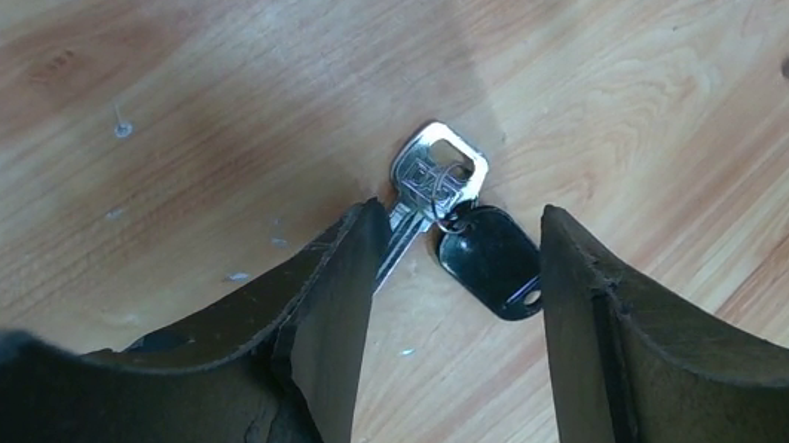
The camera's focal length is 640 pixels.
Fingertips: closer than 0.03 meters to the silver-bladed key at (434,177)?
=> Yes.
